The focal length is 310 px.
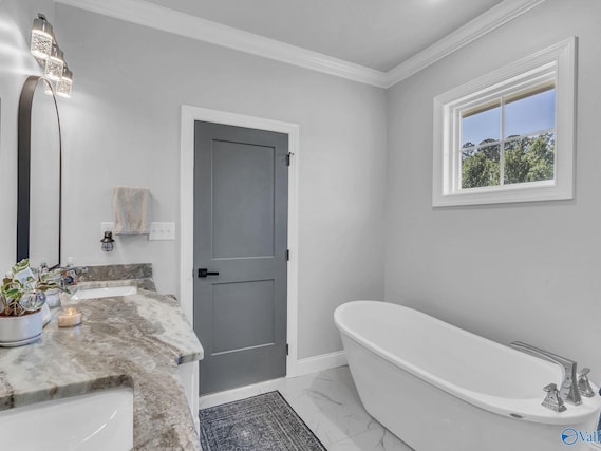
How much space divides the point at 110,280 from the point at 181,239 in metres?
0.51

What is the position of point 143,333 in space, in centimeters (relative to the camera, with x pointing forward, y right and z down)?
(108, -56, 38)

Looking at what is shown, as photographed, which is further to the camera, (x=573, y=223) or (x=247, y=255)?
(x=247, y=255)

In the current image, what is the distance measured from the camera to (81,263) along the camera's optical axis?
1872 mm

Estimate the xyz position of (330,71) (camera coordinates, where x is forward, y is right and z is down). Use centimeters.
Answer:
(278, 26, -138)

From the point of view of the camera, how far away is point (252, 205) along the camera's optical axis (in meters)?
2.44

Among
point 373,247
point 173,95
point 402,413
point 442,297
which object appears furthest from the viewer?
point 373,247

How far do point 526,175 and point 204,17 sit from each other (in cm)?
246

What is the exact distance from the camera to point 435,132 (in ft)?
8.57

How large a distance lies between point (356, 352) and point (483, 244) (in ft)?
3.91

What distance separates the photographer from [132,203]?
76.7 inches

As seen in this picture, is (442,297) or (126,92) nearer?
(126,92)

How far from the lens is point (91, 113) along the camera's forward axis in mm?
1901

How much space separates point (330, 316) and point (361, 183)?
128cm

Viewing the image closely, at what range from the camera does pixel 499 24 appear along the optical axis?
216cm

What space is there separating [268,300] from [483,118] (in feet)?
7.21

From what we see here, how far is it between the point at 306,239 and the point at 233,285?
735mm

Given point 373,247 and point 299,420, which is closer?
point 299,420

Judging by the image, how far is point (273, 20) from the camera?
2198 mm

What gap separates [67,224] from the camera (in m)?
1.83

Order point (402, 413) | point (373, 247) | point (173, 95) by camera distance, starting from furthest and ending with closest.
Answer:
point (373, 247) > point (173, 95) > point (402, 413)

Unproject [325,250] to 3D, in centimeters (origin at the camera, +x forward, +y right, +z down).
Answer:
(280, 22, 23)

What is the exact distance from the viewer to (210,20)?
2200mm
